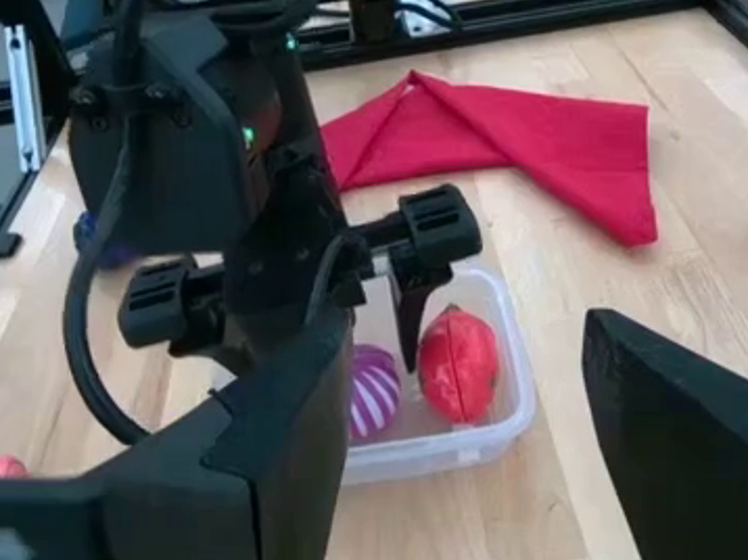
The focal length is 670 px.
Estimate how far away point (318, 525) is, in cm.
8.1
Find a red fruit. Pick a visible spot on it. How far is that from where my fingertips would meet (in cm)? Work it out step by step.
Where the fingertips would meet: at (467, 334), depth ≈ 10.9 cm
Red fruit: at (456, 347), depth ≈ 37.8 cm
Ahead = object depth − fingertip depth = 37.8 − 10.9 = 26.9 cm
Right of the fingertips ≈ 2.0 cm
Down from the fingertips ≈ 5.3 cm
Total distance = √(ahead² + right² + down²) = √(26.9² + 2.0² + 5.3²) = 27.5 cm
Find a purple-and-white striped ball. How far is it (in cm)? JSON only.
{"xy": [372, 406], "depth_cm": 37.0}
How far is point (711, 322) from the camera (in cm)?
42.4
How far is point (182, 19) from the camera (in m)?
0.235
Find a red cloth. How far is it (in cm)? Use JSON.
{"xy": [437, 126], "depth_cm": 62.6}
